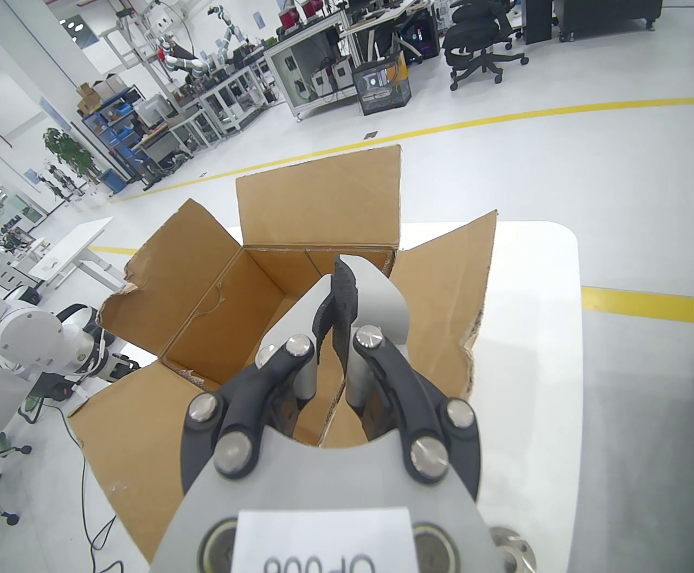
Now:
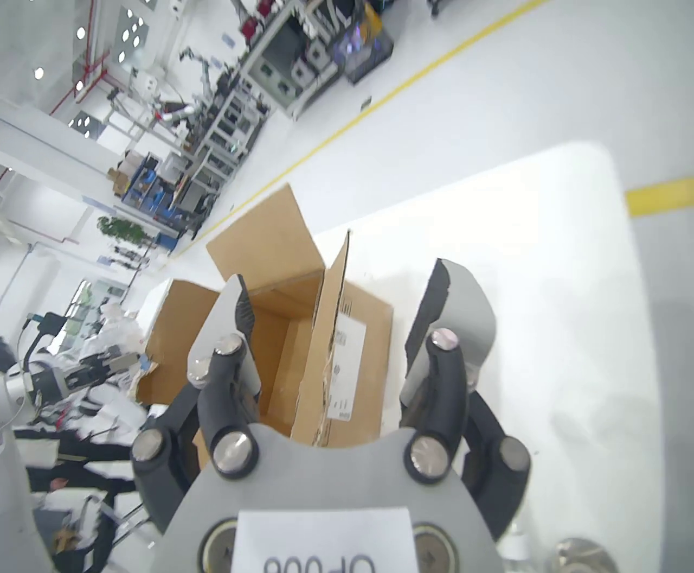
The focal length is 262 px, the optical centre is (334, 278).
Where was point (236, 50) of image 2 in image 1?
[263, 32]
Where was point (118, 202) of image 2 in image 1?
[78, 120]
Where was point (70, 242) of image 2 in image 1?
[3, 142]
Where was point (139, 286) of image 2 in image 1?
[60, 218]
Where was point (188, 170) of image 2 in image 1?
[169, 119]
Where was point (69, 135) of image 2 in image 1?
[56, 31]
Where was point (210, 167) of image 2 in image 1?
[194, 126]
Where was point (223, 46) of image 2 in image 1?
[252, 22]
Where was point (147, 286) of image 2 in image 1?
[71, 220]
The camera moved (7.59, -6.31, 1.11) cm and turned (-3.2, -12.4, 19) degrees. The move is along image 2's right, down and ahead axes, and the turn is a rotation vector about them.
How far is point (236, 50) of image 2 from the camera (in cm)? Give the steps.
In image 1: (263, 32)
Lens distortion: too large to triangulate
Estimated depth ≈ 449.0 cm
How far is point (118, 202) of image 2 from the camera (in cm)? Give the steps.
In image 1: (78, 120)
Lens distortion: too large to triangulate
Estimated depth ≈ 490.6 cm
